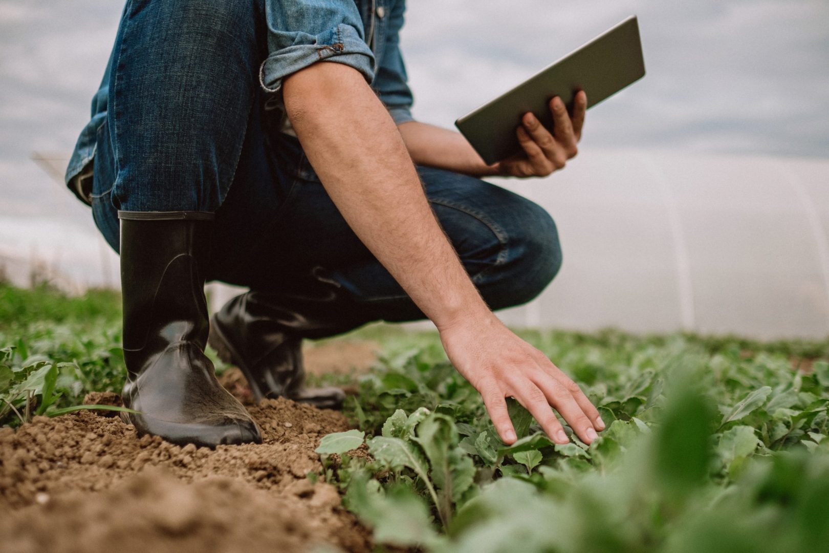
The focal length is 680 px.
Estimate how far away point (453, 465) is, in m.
0.538
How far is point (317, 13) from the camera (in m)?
0.679
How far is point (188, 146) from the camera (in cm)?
71.7
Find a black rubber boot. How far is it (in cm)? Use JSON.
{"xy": [173, 336], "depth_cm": 70.7}
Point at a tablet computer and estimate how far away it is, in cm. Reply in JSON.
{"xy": [558, 80], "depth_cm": 88.7}
